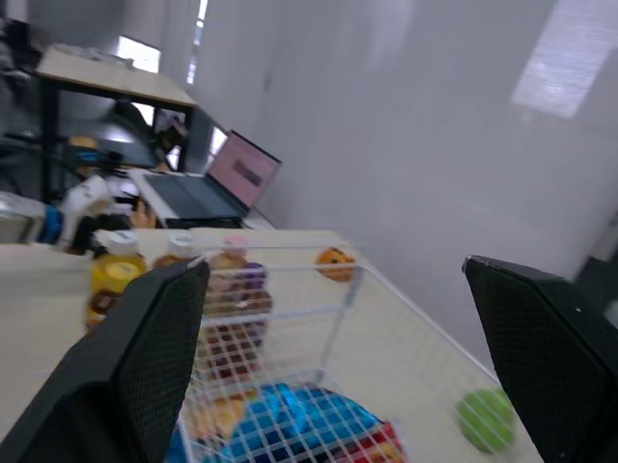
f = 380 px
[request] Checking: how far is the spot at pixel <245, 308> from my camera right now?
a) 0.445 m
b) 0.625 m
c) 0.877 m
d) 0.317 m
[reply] a) 0.445 m
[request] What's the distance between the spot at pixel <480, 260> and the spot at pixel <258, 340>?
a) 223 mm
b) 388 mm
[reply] b) 388 mm
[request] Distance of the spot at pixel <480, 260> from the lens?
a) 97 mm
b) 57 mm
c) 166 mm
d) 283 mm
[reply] a) 97 mm
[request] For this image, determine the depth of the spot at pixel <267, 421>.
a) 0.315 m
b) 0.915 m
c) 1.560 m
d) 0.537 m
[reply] a) 0.315 m
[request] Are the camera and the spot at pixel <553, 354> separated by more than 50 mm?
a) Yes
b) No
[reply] a) Yes
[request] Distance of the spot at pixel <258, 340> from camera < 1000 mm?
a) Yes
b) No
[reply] a) Yes
